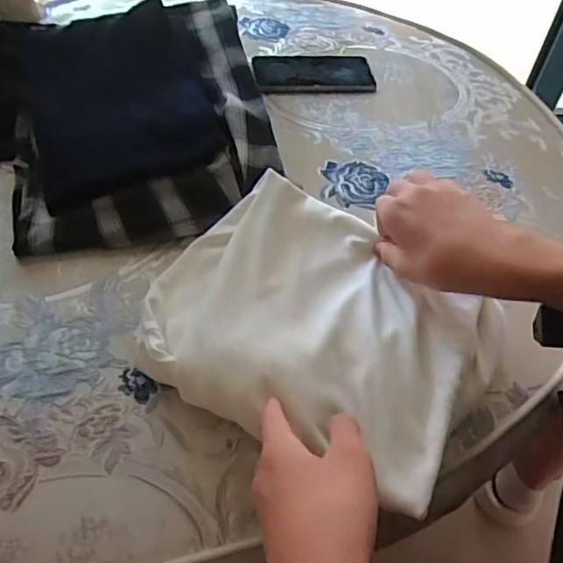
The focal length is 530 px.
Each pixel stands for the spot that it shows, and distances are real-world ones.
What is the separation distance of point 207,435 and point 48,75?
41.6cm

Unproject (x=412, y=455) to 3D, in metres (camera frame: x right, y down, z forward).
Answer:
(0.092, 0.122, 0.373)

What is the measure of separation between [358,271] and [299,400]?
0.137 metres

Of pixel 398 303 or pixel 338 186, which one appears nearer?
pixel 398 303

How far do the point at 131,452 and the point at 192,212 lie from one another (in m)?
0.225

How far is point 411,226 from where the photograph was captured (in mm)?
405

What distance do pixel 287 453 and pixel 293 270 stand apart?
0.200 metres

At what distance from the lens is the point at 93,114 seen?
0.547 m

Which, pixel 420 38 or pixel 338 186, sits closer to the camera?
pixel 338 186

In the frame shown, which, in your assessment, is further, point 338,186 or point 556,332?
point 338,186

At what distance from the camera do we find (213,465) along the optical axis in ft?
1.297

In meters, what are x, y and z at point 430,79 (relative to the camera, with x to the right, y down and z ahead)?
(0.203, -0.275, 0.726)

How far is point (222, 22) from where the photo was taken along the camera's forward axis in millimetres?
630

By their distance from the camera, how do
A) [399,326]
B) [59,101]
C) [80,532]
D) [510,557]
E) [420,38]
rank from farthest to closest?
[420,38] > [510,557] > [59,101] > [399,326] > [80,532]

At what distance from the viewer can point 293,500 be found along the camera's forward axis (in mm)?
246

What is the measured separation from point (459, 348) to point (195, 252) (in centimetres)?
23.7

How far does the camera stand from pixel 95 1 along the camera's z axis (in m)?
0.844

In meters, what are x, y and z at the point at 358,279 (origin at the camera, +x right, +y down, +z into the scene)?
(0.066, -0.001, 0.457)

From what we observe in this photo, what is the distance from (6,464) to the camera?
38.3cm

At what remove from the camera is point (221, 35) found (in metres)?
0.623

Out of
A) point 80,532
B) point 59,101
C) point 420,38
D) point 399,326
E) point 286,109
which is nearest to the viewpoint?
point 80,532

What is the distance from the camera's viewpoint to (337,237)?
48.4cm

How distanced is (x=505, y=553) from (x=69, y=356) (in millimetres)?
654
